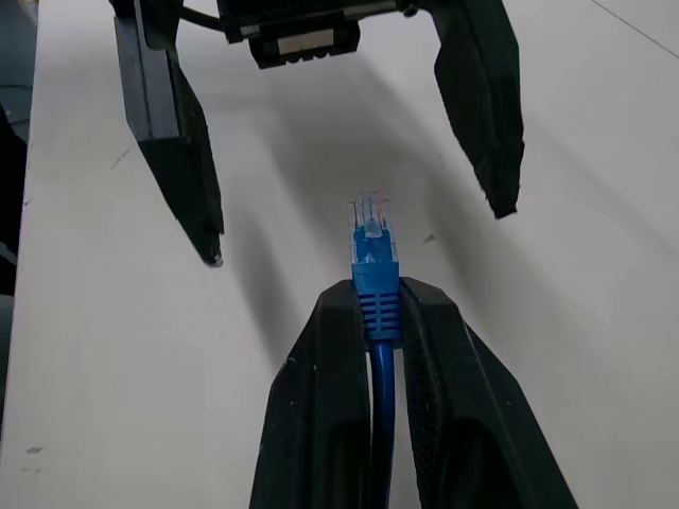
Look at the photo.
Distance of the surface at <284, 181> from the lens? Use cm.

Roughly 19.8cm.

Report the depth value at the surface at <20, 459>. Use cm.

Close to 13.1cm.

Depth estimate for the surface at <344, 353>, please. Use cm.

6.8cm or so.

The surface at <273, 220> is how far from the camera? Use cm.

18.6cm, roughly.

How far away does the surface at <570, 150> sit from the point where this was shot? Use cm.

Looks like 21.5cm.

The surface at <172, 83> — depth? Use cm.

Roughly 9.4cm.

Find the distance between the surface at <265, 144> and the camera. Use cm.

Depth: 21.1cm.

